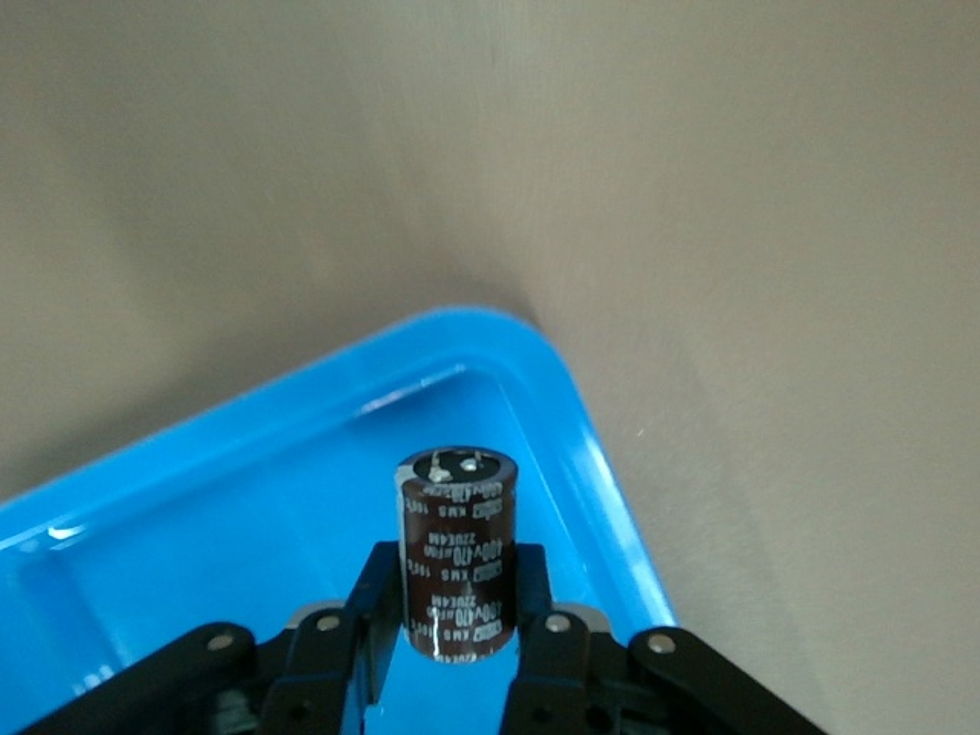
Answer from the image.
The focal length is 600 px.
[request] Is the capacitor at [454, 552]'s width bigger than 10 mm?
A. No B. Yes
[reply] B
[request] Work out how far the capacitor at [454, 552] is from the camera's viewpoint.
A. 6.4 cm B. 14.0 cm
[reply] B
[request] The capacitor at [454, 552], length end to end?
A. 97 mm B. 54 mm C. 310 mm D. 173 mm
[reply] B
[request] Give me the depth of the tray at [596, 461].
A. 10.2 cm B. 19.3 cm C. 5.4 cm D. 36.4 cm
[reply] B
